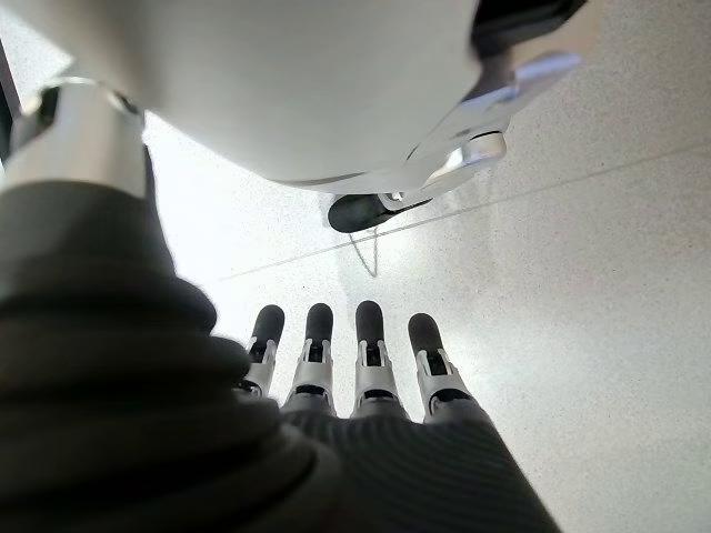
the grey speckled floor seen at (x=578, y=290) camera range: 58 cm
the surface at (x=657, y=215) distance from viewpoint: 56 cm
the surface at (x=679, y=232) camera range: 56 cm
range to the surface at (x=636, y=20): 53 cm
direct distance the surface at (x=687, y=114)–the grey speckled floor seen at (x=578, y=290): 31 cm
